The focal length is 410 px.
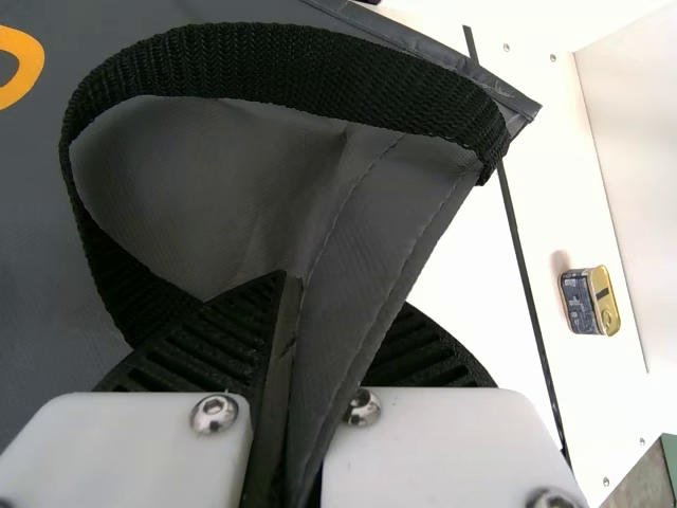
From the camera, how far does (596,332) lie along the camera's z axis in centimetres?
57.3

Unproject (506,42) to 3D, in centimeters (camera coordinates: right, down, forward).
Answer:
(25.4, -31.1, 62.1)

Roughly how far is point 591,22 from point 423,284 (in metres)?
0.550

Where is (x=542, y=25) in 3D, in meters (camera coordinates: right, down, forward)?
(0.316, -0.345, 0.635)

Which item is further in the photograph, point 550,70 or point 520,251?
point 550,70

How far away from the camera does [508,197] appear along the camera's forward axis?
56.5 centimetres

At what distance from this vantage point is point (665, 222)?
26.43 inches

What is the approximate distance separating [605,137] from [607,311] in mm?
331

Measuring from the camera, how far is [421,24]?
1.697ft

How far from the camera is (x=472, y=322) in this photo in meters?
0.488

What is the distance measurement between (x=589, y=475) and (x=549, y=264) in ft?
0.986

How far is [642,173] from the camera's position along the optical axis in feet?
2.246

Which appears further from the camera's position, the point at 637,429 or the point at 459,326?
the point at 637,429

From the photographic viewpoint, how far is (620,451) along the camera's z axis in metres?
0.628

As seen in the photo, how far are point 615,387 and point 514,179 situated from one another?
0.376 m

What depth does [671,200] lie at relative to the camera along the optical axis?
0.660 metres

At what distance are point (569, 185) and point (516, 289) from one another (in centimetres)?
23.7

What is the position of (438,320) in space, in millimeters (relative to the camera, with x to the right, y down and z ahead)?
(111, 81, 460)

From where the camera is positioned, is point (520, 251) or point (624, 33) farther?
point (624, 33)

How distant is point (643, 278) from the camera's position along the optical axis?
2.326ft

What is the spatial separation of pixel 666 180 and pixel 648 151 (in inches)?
2.15
